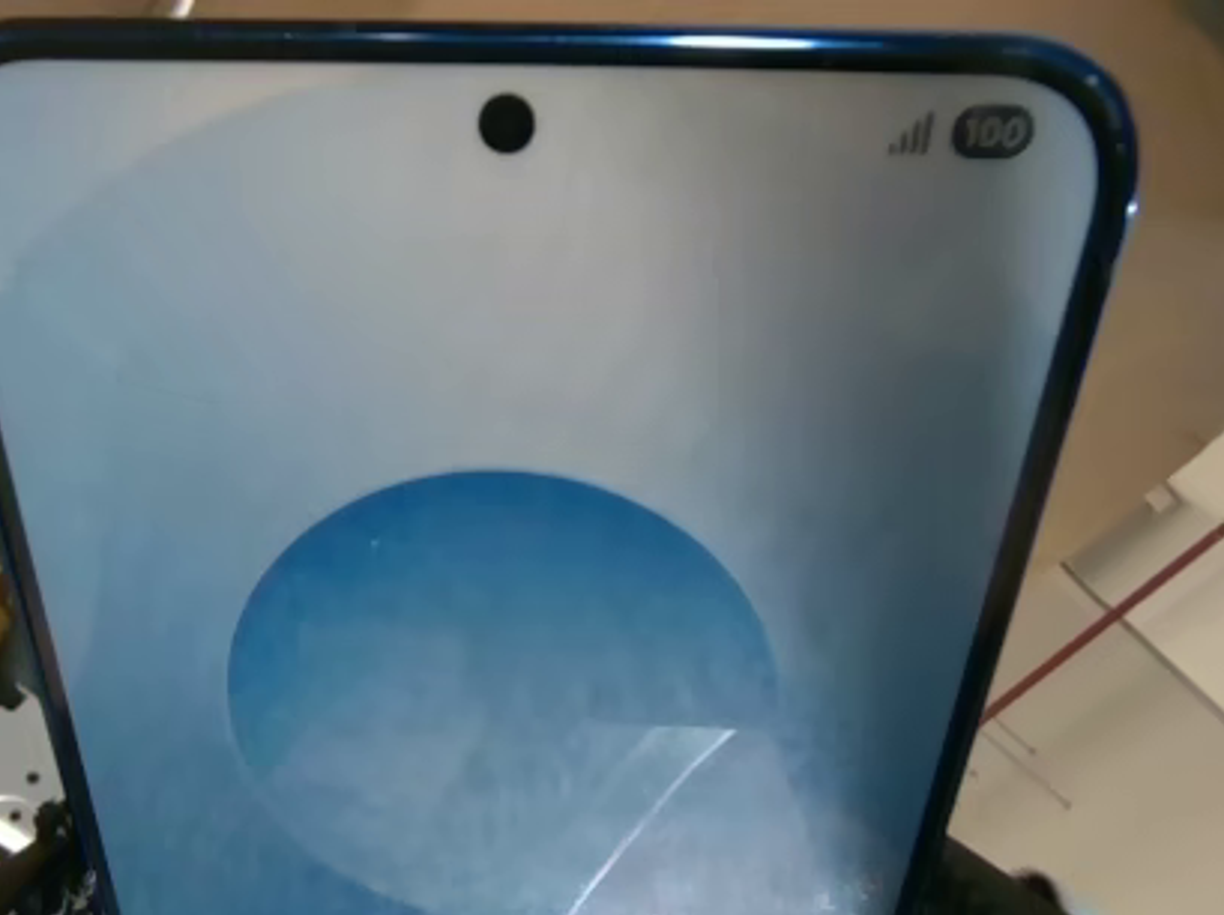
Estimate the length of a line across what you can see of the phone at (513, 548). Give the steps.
True span ≈ 7.7 cm
Edge pixels: (7, 548), (1027, 548)
Span in the image = 1027 − 7 = 1020 px
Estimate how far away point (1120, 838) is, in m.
2.844
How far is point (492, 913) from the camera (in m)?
0.086
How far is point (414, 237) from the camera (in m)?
0.064
